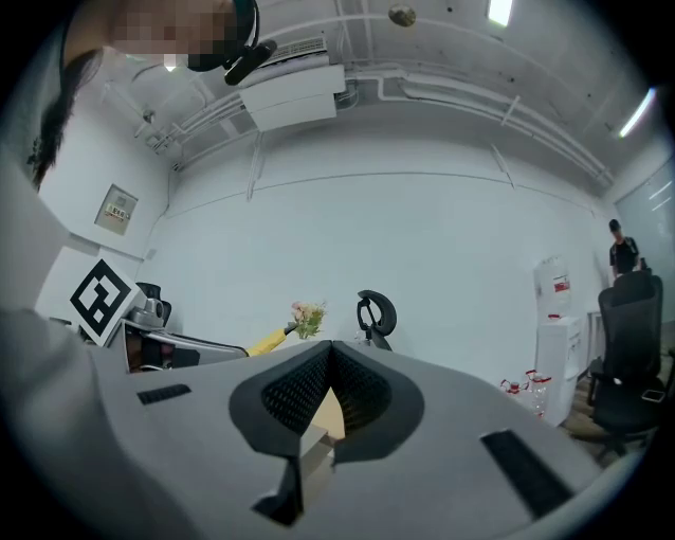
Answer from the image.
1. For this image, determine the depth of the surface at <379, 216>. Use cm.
Roughly 108.0 cm
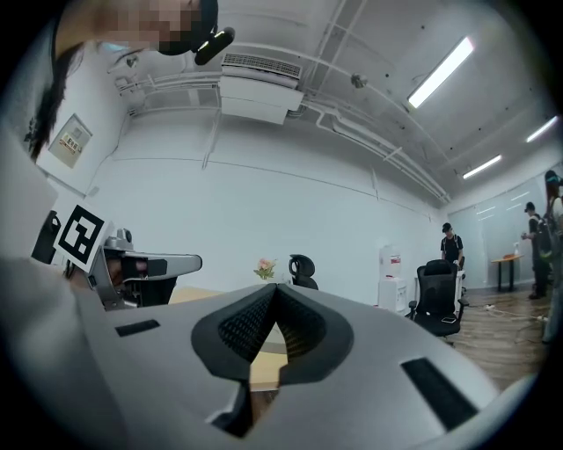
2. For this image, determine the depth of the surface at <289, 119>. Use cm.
Roughly 168.5 cm
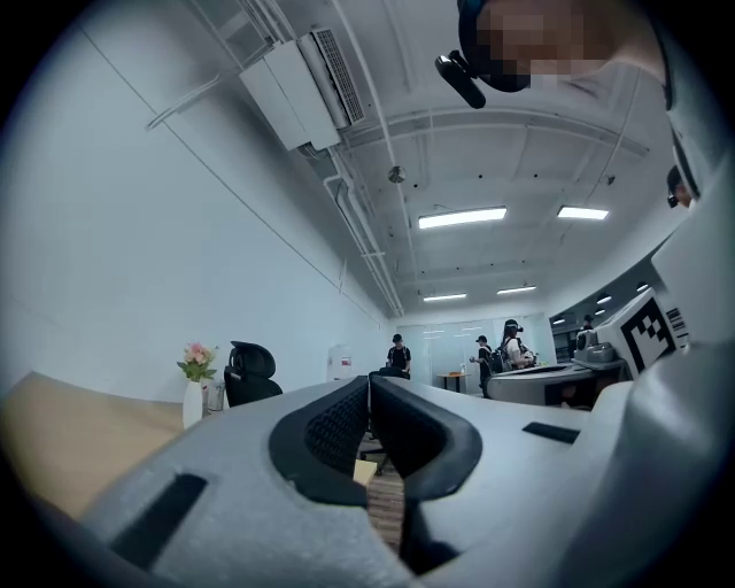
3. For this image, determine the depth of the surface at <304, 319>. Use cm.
Roughly 171.2 cm
